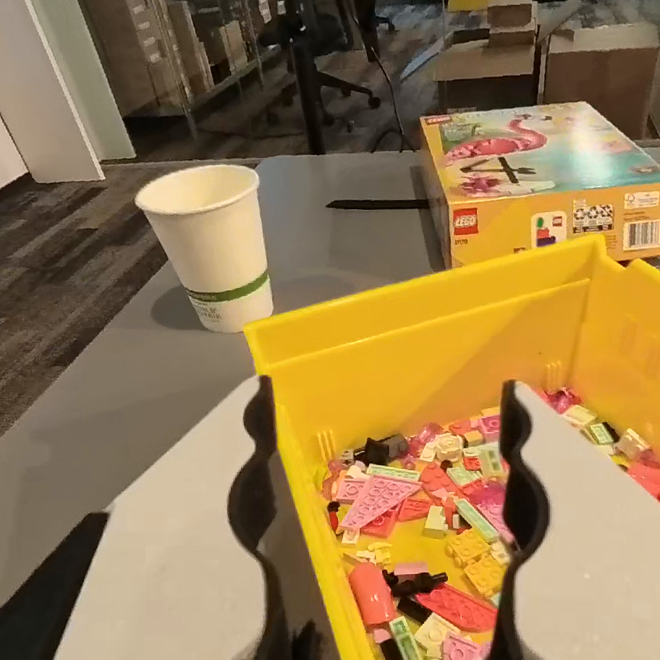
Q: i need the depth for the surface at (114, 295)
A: About 89.0 in from the camera.
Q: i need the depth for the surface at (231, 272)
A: About 18.7 in from the camera.
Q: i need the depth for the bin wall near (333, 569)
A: About 7.1 in from the camera.
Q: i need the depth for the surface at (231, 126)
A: About 153.5 in from the camera.
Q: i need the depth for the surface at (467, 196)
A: About 20.0 in from the camera.
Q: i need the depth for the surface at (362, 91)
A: About 150.9 in from the camera.
